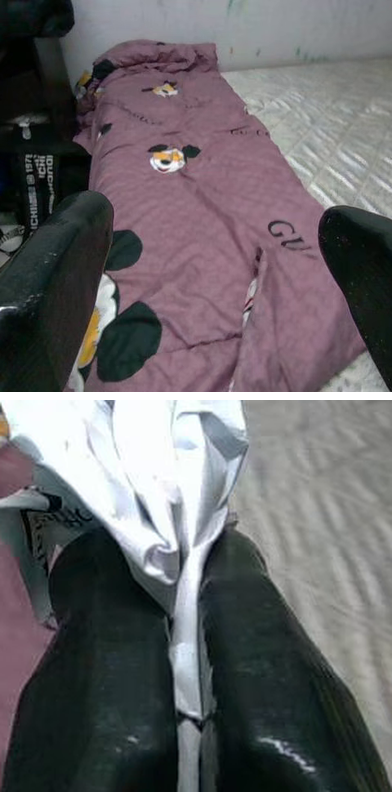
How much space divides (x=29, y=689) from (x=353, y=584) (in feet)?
2.09

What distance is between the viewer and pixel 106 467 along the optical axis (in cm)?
8.1

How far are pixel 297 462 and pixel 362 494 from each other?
0.315 feet

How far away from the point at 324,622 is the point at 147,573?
22.38 inches

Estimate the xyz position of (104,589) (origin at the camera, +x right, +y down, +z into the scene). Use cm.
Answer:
(-1.1, -0.1, 7.2)

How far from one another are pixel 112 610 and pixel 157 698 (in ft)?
0.04

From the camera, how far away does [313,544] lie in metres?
0.71

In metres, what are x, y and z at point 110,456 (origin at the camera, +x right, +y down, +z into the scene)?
(-0.012, -0.019, 0.084)

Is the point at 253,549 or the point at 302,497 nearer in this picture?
the point at 253,549

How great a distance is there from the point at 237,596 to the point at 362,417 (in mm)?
982

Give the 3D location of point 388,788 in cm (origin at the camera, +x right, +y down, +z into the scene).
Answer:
(1.8, 1.8, 6.5)

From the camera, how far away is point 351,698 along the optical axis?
0.229 ft

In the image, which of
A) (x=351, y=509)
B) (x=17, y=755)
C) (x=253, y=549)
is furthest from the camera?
(x=351, y=509)

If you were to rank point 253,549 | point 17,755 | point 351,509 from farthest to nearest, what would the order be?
point 351,509 > point 253,549 > point 17,755

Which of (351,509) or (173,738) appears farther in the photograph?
(351,509)

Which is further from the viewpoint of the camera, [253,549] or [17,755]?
[253,549]

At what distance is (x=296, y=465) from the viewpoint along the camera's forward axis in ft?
2.76

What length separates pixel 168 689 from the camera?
63 mm

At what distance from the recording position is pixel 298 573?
2.205 feet

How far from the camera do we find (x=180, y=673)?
0.07m

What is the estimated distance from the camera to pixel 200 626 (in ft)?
0.23

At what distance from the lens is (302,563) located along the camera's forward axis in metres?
0.69
